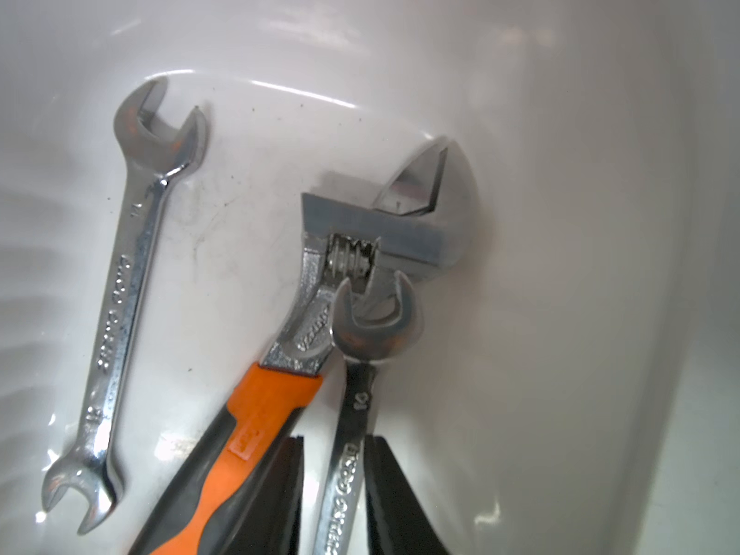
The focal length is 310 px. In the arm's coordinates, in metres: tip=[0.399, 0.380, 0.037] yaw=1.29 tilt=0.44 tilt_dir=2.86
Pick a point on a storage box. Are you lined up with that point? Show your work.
Storage box: at (292, 92)
Spot straight below the gripper: (329, 424)
Offset right in the picture ≈ -0.014 m
Offset up in the picture ≈ 0.108 m
Picture right, in the arm's axes = (cos(yaw), sin(yaw)) = (cos(1.29), sin(1.29)) = (0.277, 0.961)
Picture up, in the arm's axes = (-sin(yaw), cos(yaw)) = (-0.961, 0.277)
Move = offset right * picture right + offset up * picture up = -0.014 * (0.277, 0.961) + 0.108 * (-0.961, 0.277) = (-0.108, 0.016) m
New position = tip + move = (0.399, 0.380) + (-0.108, 0.016) = (0.291, 0.396) m
Distance to move = sqrt((-0.108)^2 + 0.016^2) = 0.109 m
Lined up (within 0.02 m)? 0.109 >= 0.02, so no
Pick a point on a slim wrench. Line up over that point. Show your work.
Slim wrench: at (354, 398)
Spot straight below the gripper: (329, 424)
Offset right in the picture ≈ 0.008 m
Offset up in the picture ≈ 0.012 m
Picture right, in the arm's axes = (cos(yaw), sin(yaw)) = (cos(1.29), sin(1.29)) = (0.277, 0.961)
Picture up, in the arm's axes = (-sin(yaw), cos(yaw)) = (-0.961, 0.277)
Move = offset right * picture right + offset up * picture up = 0.008 * (0.277, 0.961) + 0.012 * (-0.961, 0.277) = (-0.009, 0.011) m
New position = tip + move = (0.399, 0.380) + (-0.009, 0.011) = (0.390, 0.391) m
Distance to move = sqrt((-0.009)^2 + 0.011^2) = 0.014 m
Lined up before moving (within 0.02 m)? 0.014 < 0.02, so yes
